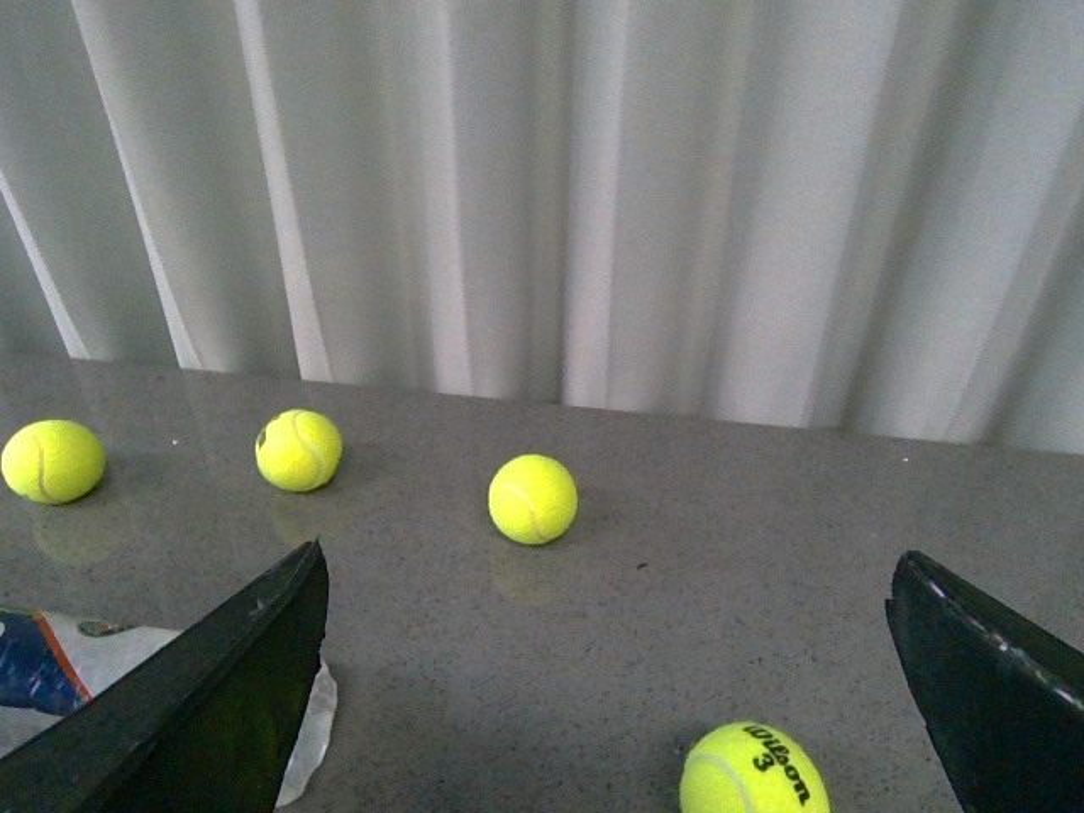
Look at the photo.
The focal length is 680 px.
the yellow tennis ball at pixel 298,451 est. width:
6.4 centimeters
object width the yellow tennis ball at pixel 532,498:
6.7 centimeters
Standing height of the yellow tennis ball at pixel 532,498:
6.2 centimeters
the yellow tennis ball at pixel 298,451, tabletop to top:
6.4 centimeters
